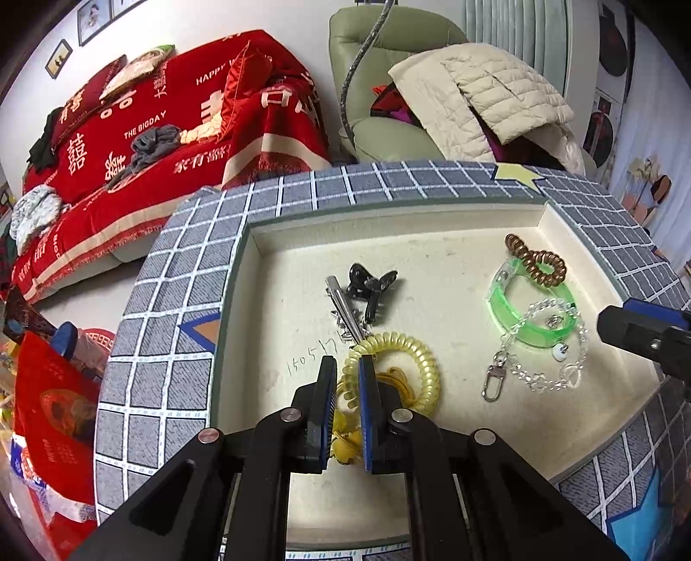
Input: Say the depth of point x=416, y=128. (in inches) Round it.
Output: Somewhere near 22 inches.
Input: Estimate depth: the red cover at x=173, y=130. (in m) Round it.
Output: 0.87 meters.
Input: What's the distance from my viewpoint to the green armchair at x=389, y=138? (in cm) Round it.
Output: 54 centimeters or so.
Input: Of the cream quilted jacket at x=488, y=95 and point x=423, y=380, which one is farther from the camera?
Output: The cream quilted jacket at x=488, y=95 is deeper.
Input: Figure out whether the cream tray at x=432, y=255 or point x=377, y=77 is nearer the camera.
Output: The cream tray at x=432, y=255 sits closer.
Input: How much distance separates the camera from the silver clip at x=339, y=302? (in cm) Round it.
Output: The camera is 17 centimeters from the silver clip at x=339, y=302.
